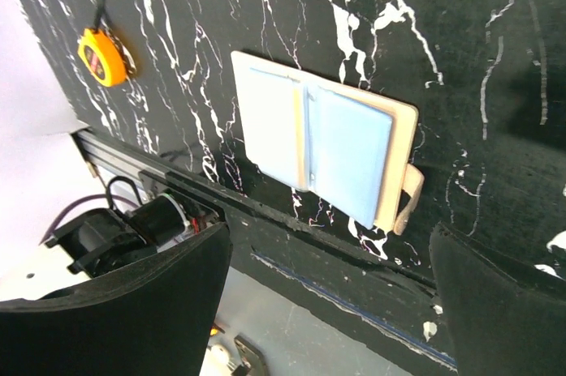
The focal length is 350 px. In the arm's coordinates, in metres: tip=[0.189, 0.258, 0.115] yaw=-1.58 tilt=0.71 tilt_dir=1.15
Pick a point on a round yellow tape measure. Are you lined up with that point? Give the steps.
Round yellow tape measure: at (99, 55)
Going straight down, the gripper lands at: (432, 139)
Error right in the image ≈ -0.383 m
Error up in the image ≈ -0.004 m
Image right, in the arm's axes = (cos(yaw), sin(yaw)) = (cos(-1.58), sin(-1.58)) = (-0.009, -1.000)
Image up, in the arm's axes = (-sin(yaw), cos(yaw)) = (1.000, -0.009)
Move = error right · image right + error up · image up = -0.383 · (-0.009, -1.000) + (-0.004) · (1.000, -0.009) = (-0.001, 0.383) m
Goal = tip + move = (0.189, 0.258) + (-0.001, 0.383) = (0.188, 0.641) m
Distance to move = √((-0.001)² + 0.383²) = 0.383 m
Lined up (within 0.02 m)? 0.383 ≥ 0.02, so no
